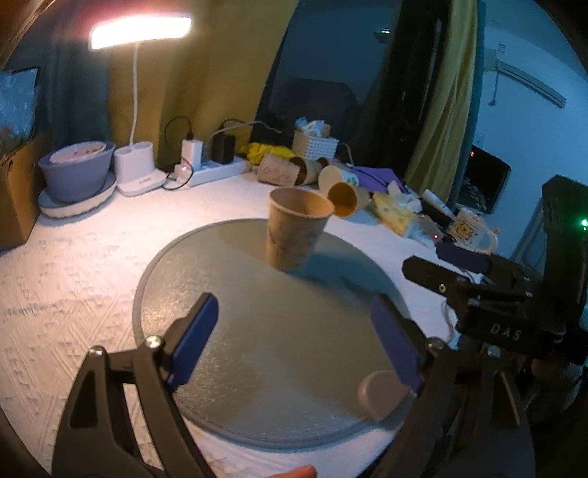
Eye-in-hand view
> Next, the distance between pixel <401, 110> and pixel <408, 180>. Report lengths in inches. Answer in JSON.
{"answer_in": 15.0}
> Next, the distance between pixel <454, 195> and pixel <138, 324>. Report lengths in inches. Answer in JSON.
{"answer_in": 52.9}
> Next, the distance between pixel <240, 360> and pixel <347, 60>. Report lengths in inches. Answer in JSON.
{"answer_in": 40.9}
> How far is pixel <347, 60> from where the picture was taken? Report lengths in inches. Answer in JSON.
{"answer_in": 27.9}
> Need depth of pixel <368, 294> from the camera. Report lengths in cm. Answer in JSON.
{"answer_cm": 26.6}
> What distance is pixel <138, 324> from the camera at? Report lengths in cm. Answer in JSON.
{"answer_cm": 15.8}
